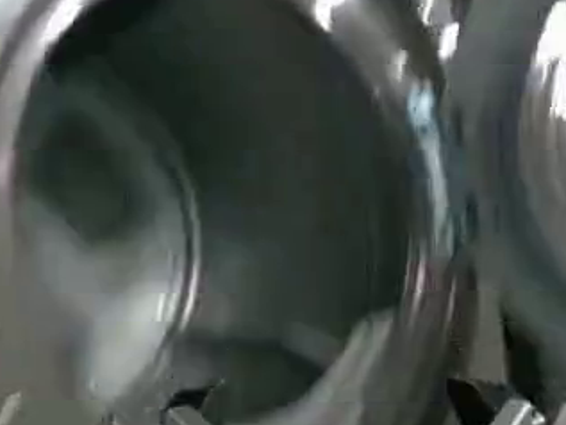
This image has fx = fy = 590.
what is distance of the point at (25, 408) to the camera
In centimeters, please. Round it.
35 centimeters
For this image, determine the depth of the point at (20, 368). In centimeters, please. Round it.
35 centimeters
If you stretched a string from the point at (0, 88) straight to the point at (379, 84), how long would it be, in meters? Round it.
0.41 meters
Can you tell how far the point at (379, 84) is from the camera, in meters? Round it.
0.65 meters
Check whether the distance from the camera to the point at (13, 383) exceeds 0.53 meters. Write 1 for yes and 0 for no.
0
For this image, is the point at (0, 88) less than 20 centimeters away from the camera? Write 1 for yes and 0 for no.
0
